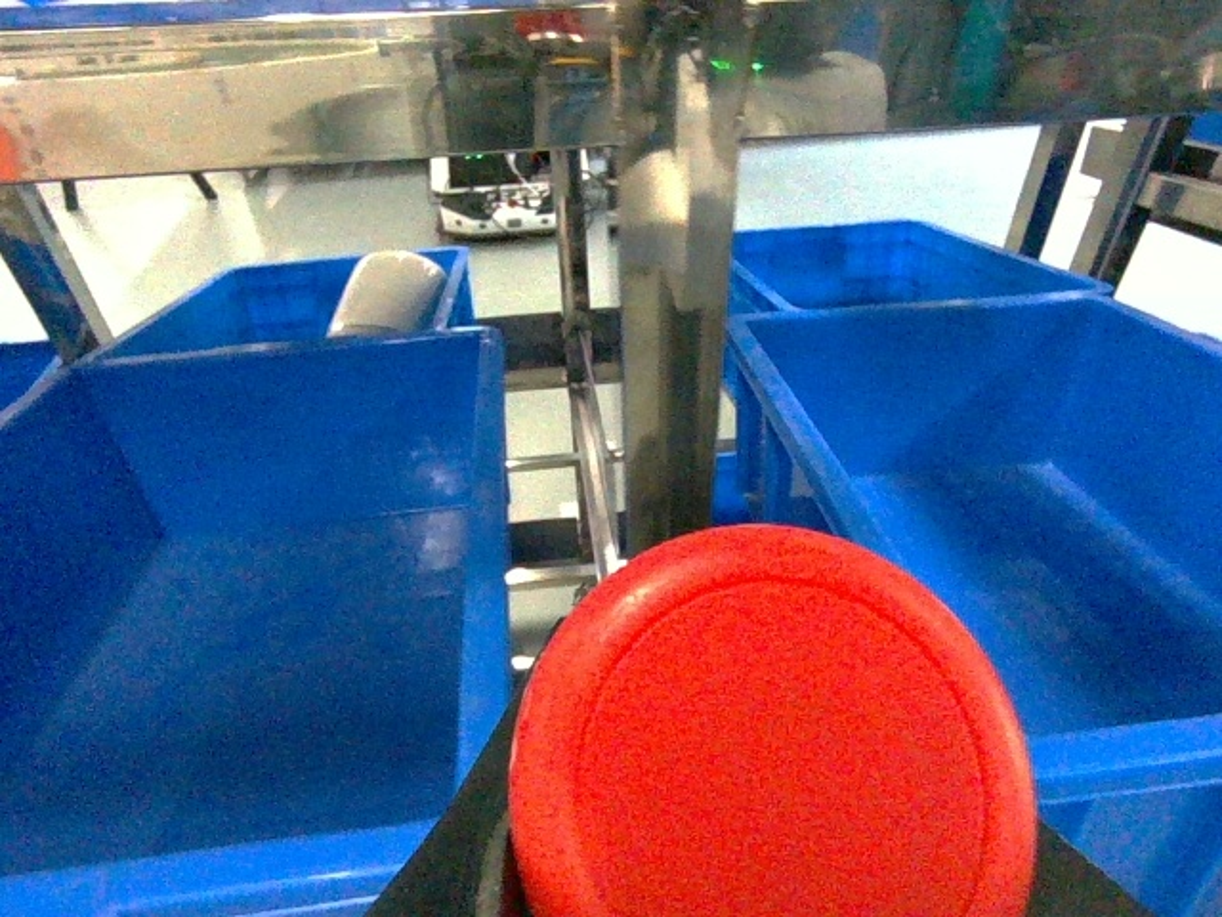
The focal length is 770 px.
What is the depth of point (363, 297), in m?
0.956
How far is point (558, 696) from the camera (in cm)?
6.3
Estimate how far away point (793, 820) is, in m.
0.060
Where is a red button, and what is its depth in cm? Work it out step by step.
Location: (774, 734)
Endpoints: (516, 721), (1018, 721)
Size in pixels = 1018 - 516 = 502 px
Actual size ≈ 4.1 cm
Distance = focal length · actual size / size in pixels = 770 · 4.1 / 502 = 6.3 cm
